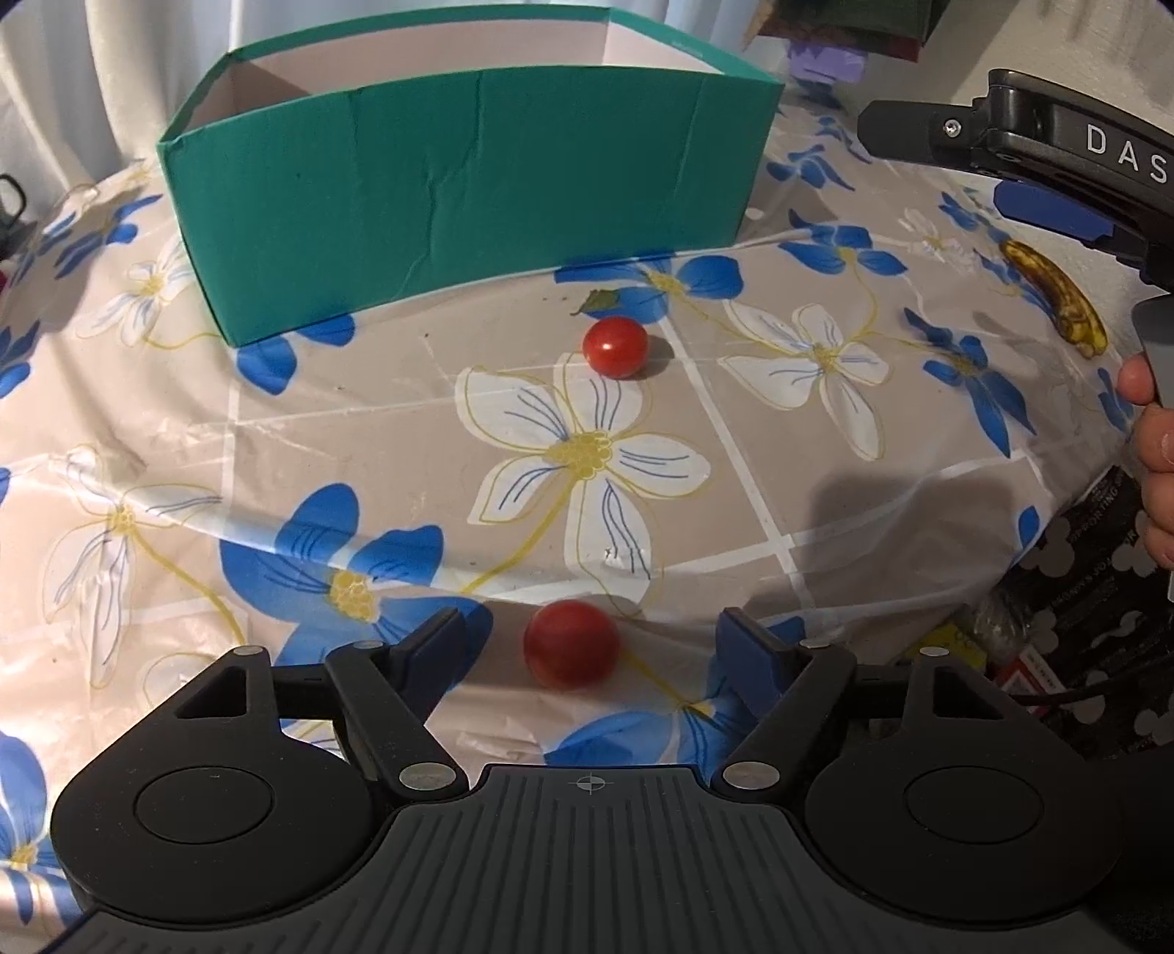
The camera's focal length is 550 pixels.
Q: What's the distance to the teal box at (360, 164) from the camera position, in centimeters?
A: 17.1 cm
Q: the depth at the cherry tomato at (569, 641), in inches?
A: 5.8 in
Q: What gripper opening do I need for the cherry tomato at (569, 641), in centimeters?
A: 2.7 cm
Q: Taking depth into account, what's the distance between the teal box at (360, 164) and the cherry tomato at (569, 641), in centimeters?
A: 18.6 cm
